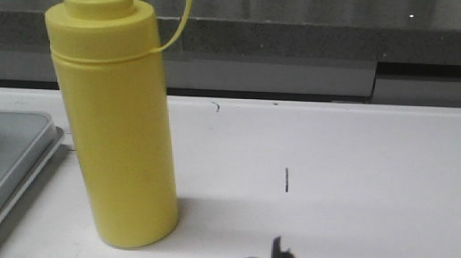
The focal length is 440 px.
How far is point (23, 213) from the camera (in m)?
0.354
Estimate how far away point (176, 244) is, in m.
0.326
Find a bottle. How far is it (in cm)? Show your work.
Location: (101, 30)
Opposite edges: (67, 114), (165, 96)
Size in the image = √((165 − 67)² + (114 − 96)²) = 100 px
True size ≈ 5.8 cm
Distance = focal length × true size ÷ size in the image = 440 × 5.8 ÷ 100 = 25.5 cm
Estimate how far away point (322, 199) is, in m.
0.372
